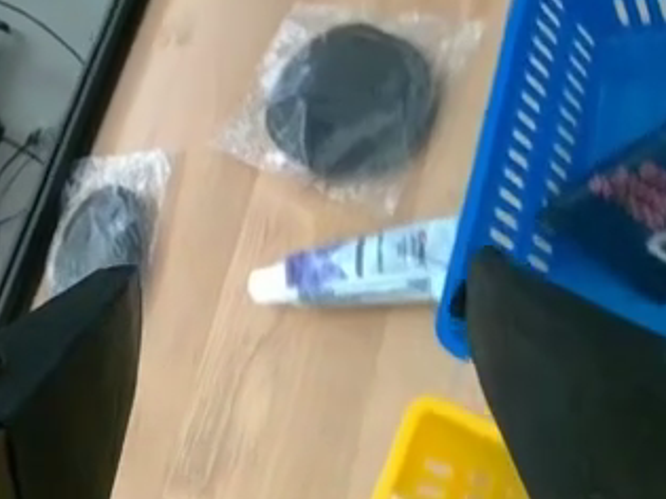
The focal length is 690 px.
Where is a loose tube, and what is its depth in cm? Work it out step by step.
Location: (368, 265)
Edge pixels: (350, 240), (359, 304)
Size in pixels = √((359 - 350)² + (304 - 240)²) = 65 px
Physical size ≈ 2.6 cm
Distance from the camera = focal length × physical size / size in pixels = 690 × 2.6 / 65 = 27.6 cm
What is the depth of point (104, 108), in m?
0.478
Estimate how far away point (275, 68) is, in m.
0.382
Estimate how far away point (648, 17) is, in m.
0.246
